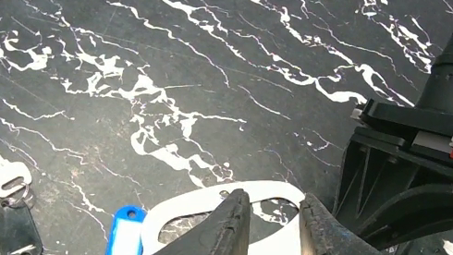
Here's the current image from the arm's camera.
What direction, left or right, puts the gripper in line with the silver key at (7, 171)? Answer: left
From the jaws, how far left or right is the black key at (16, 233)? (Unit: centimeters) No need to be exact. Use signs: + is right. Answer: -16
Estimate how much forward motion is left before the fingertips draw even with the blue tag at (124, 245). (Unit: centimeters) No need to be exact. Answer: 4
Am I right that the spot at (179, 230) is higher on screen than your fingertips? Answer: no
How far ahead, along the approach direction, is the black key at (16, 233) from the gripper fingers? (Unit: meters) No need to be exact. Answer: 0.04
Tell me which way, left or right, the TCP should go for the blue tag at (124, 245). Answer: left
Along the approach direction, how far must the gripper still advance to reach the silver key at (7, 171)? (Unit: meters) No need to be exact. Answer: 0.08
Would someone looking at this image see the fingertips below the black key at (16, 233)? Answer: no
